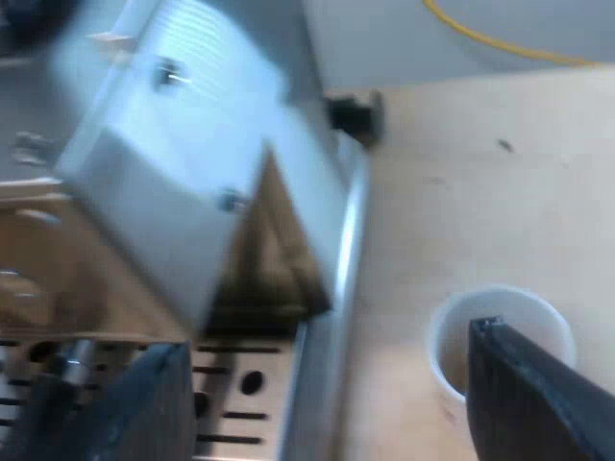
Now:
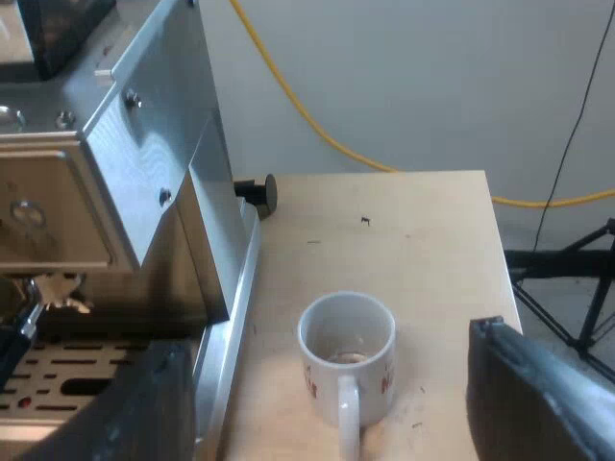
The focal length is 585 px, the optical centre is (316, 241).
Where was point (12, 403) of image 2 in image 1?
hidden
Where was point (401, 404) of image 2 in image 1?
hidden
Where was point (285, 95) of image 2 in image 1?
out of view
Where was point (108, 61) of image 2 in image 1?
[110, 9]
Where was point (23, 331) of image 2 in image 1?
[71, 373]
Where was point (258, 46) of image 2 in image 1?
out of view
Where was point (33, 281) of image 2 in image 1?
hidden
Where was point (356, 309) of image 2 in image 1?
[510, 309]
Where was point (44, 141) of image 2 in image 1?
[2, 192]
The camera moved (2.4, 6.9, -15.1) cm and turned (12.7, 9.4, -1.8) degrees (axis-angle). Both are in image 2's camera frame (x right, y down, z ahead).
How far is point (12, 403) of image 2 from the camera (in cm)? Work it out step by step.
Same point in image 1: hidden, so can't triangulate
Estimated depth: about 50.0 cm
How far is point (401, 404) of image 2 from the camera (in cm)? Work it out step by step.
Same point in image 1: hidden, so can't triangulate
Estimated depth: about 53.7 cm
